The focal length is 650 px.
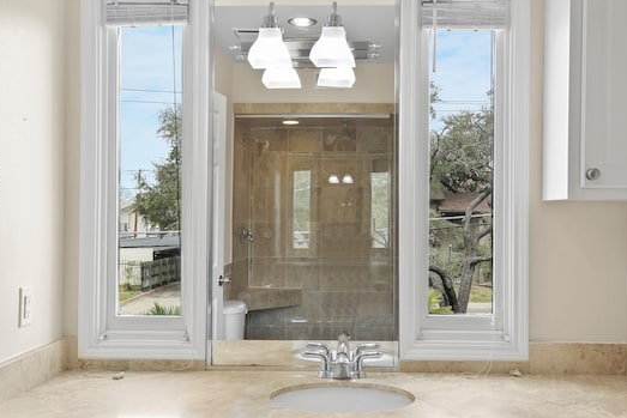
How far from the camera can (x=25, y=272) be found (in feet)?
6.34

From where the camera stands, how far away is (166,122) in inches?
89.1

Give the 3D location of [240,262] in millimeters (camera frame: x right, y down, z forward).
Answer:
(-245, 181, 2202)

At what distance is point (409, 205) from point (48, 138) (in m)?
1.17

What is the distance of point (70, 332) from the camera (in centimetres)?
220

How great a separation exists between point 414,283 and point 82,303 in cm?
110

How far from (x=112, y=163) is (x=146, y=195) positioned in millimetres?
159

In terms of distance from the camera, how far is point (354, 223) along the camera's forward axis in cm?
216

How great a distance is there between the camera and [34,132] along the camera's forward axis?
1.99 metres

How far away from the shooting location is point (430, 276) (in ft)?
7.18

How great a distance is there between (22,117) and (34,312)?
22.6 inches

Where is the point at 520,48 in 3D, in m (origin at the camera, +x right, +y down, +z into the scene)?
(0.68, -0.53, 2.12)

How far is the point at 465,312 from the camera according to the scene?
2.18 meters

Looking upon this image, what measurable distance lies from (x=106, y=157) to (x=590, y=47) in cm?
156

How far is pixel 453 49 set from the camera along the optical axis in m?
2.19

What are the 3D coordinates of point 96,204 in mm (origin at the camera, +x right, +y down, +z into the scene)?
(-724, -16, 2213)

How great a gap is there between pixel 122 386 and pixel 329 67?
3.98ft

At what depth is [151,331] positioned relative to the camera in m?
2.23
